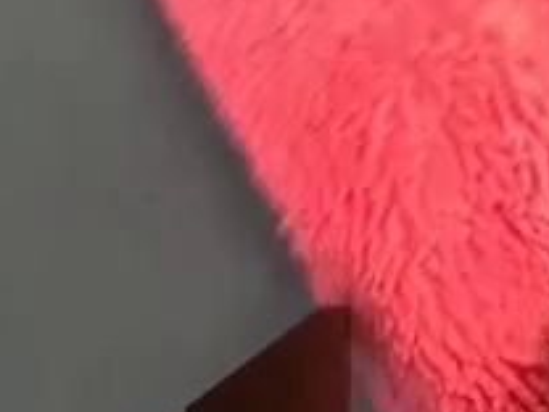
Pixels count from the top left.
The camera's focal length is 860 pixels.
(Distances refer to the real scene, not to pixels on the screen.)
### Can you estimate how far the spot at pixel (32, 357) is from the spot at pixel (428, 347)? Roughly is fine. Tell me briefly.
approx 6 centimeters

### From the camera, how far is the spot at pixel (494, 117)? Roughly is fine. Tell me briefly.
11 centimeters from the camera.

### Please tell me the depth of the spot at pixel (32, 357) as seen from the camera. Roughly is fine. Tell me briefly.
About 12 centimeters.

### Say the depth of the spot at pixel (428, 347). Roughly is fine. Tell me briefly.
I'd estimate 11 centimeters.

